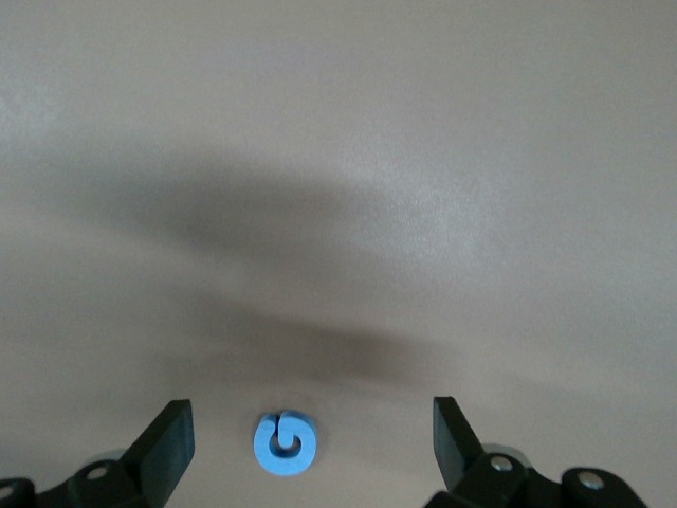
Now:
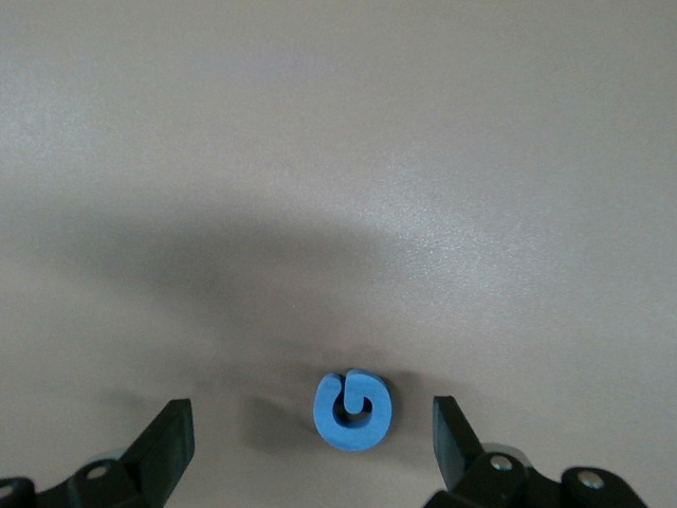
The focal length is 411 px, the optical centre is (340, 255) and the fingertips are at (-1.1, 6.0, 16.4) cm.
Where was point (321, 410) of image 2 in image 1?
[259, 444]
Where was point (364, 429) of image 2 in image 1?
[294, 459]
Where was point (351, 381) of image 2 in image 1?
[283, 423]
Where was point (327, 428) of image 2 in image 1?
[264, 458]
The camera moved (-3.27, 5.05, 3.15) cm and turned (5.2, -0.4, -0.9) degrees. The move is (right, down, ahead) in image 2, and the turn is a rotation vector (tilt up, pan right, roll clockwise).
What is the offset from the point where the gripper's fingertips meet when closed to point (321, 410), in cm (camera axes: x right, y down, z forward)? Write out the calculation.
In image 1: (259, 444)
Lens distortion: small
Without the rotation = (259, 444) rotated by (-5.2, 0.4, 0.9) degrees = (255, 490)
Disparity in y = 490 - 410 = 80 px
Pixels from centre = 490 - 255 = 235 px
Depth = (focal length * move down - pixels from centre * move ahead) / disparity = (411 * 5.05 - 235 * 3.15) / 80 = (2075.55 - 740.25) / 80 = 1335.3 / 80 = 16.7 cm
Right of the camera = (x - centre x) * depth / focal length = (321 - 340) * 16.7 / 411 = -0.8 cm
Down from the camera = (y - centre y) * depth / focal length = (410 - 255) * 16.7 / 411 = 6.3 cm
Offset = (right, down, depth) - fingertips = (-0.8, 6.3, 16.7) - (-1.1, 6.0, 16.4) = (0.3, 0.3, 0.3) cm
Would the fingertips close on that exact spot? yes
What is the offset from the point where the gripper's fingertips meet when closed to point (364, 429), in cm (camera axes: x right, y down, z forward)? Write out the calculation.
In image 1: (294, 459)
Lens distortion: small
Without the rotation = (294, 459) rotated by (-5.2, 0.4, 0.9) degrees = (291, 507)
Disparity in y = 507 - 429 = 78 px
Pixels from centre = 507 - 255 = 252 px
Depth = (focal length * move down - pixels from centre * move ahead) / disparity = (411 * 5.05 - 252 * 3.15) / 78 = (2075.55 - 793.8) / 78 = 1281.75 / 78 = 16.4 cm
Right of the camera = (x - centre x) * depth / focal length = (364 - 340) * 16.4 / 411 = 1.0 cm
Down from the camera = (y - centre y) * depth / focal length = (429 - 255) * 16.4 / 411 = 6.9 cm
Offset = (right, down, depth) - fingertips = (1.0, 6.9, 16.4) - (-1.1, 6.0, 16.4) = (2.1, 0.9, 0.0) cm
Would the fingertips close on that exact spot? maybe
